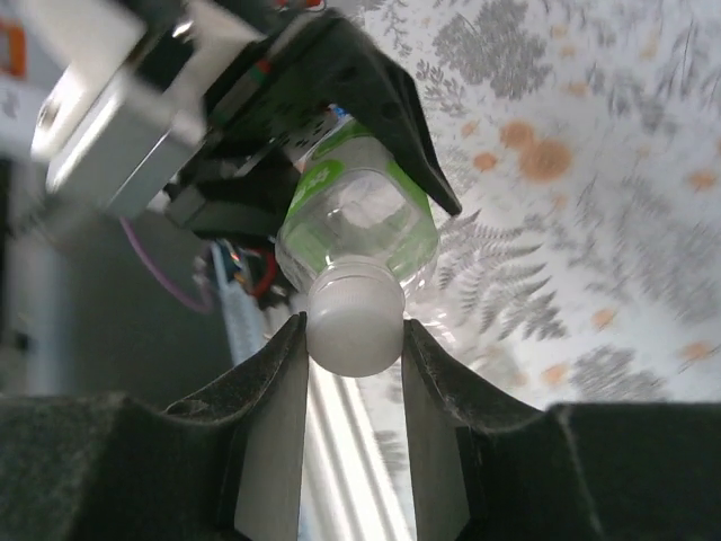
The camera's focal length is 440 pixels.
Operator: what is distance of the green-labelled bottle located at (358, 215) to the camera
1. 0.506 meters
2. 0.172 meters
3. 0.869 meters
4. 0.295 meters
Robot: 2
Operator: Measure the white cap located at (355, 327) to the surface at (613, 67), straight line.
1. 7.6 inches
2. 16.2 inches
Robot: 2
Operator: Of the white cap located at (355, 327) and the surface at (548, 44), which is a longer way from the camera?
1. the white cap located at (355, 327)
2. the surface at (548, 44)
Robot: 2
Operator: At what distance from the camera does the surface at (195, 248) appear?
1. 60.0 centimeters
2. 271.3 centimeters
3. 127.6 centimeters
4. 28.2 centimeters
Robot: 1
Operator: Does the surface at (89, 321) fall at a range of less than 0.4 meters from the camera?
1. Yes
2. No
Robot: 2
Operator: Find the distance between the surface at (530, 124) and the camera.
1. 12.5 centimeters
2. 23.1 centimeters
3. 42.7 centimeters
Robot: 3
